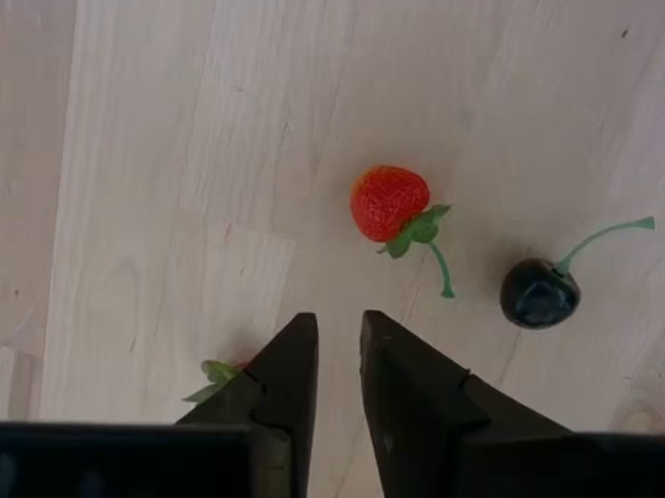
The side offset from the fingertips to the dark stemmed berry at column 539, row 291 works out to 7.4 cm to the right.
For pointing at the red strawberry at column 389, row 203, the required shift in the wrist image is up.
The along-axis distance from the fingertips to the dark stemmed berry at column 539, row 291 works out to 4.5 cm.
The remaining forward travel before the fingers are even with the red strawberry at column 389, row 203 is 5.6 cm.
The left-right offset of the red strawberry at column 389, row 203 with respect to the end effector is 2.4 cm to the right.
